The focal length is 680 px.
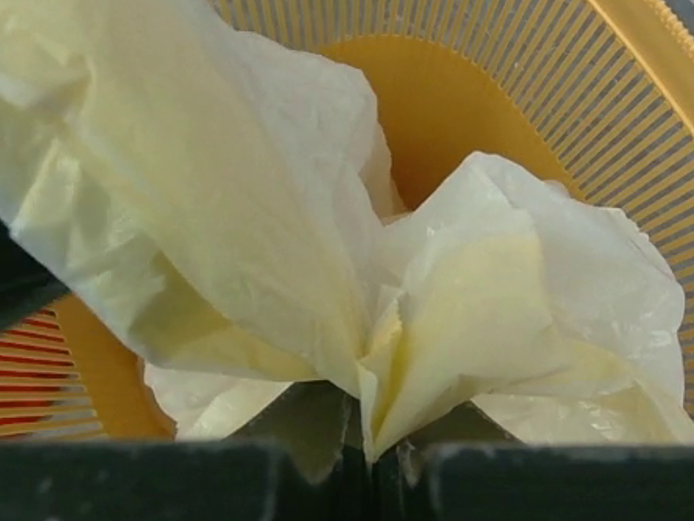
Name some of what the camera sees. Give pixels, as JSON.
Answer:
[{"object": "bag", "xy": [472, 304]}]

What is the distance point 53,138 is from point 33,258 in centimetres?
2.0

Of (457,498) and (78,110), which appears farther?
(78,110)

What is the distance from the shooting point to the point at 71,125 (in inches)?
3.19

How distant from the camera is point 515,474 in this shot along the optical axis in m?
0.032

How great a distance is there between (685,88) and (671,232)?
6.1 cm

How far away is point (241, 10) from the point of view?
10.05 inches

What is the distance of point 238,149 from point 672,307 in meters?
0.104

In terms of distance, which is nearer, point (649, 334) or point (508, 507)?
point (508, 507)

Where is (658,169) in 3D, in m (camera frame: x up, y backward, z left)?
(0.033, -0.242, -0.115)

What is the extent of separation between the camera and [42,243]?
0.087 m

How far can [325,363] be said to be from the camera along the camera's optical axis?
95 mm

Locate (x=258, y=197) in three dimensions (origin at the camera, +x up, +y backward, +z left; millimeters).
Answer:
(8, -91, 12)

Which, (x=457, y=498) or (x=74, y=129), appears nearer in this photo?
(x=457, y=498)

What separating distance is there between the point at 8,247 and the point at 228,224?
0.030 m

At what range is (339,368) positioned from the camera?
0.095m

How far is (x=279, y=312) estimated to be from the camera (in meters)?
0.091

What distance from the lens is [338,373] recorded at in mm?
95
